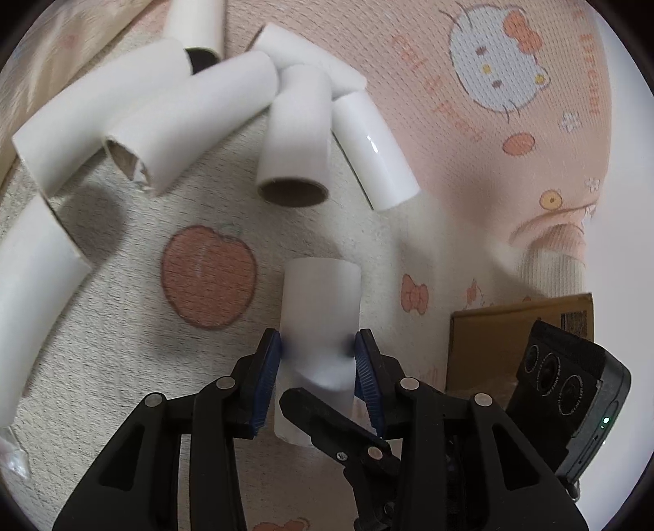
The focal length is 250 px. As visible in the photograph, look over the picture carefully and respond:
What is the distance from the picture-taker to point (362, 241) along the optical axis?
20.1 cm

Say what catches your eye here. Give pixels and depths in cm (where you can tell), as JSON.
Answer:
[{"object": "long tube", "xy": [37, 294]}, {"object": "cardboard box", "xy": [519, 339], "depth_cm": 21.0}, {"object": "white cardboard tube", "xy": [321, 311], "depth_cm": 11.6}]

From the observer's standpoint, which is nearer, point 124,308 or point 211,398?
point 211,398

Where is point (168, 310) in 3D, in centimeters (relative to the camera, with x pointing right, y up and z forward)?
(-7.6, -1.9, 10.7)

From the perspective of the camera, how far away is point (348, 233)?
192 mm

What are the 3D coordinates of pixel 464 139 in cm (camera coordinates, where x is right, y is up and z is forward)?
(20.9, 19.5, 28.6)

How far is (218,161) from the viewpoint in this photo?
13.2 centimetres

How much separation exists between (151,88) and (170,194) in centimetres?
6.0

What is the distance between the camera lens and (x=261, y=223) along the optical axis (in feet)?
0.48

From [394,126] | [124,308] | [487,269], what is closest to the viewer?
[124,308]

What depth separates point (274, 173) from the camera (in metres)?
0.12

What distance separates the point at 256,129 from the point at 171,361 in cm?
15.4

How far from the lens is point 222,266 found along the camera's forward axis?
129 millimetres

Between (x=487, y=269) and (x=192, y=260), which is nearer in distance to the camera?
(x=192, y=260)

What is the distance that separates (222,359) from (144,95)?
0.14 meters

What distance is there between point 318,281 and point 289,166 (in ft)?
0.20

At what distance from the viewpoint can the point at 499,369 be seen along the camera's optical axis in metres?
0.22

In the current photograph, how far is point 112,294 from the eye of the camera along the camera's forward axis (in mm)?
89
